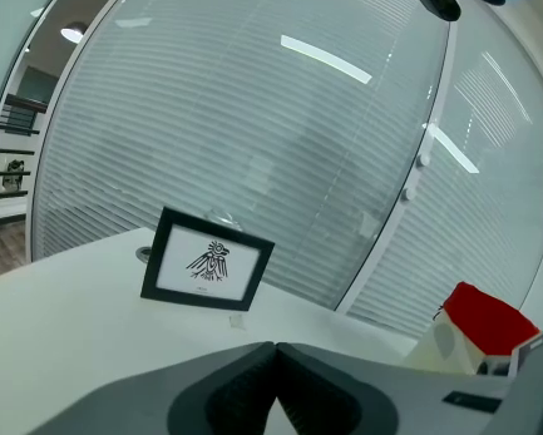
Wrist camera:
- Distance of the point at (221,329) relative to the point at (449,243)? (in metres) Digits only.
= 0.619
- What's the z-distance of the point at (449,243) from the camera? (in metres) Digits only.
= 0.420
- Which is the closer of the two, the point at (217,157) or the point at (221,329)?
= point at (221,329)
- Checking: how far is the point at (305,223) from my camera right now? (in metres) Digits only.
= 0.421
- How far into the scene is the point at (153,202), counting from the camera? (in metres) Digits only.
= 0.415
- Based on this photo, what's the distance between the point at (440,311) and the point at (217,157)? (in metres) Digits only.
= 0.518
- Camera distance of the point at (205,152)? (in metres) Digits only.
= 0.406
- I'd like the distance from the camera to the point at (440,311). (in metres) Digits only.
= 0.221
